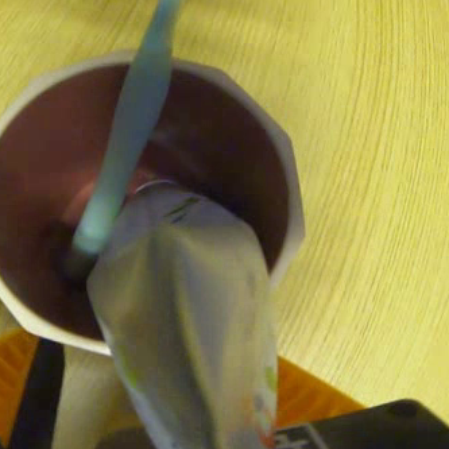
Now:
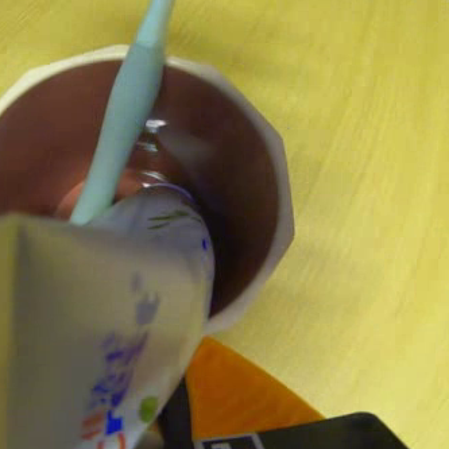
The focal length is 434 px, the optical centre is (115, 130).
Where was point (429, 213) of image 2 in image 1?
[265, 52]
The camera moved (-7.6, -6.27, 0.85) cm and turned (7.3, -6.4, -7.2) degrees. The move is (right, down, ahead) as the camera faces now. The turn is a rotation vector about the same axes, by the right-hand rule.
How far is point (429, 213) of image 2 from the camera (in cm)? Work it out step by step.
Match in image 1: (265, 52)
Lens distortion: too large to triangulate
Estimated depth ~ 19.9 cm
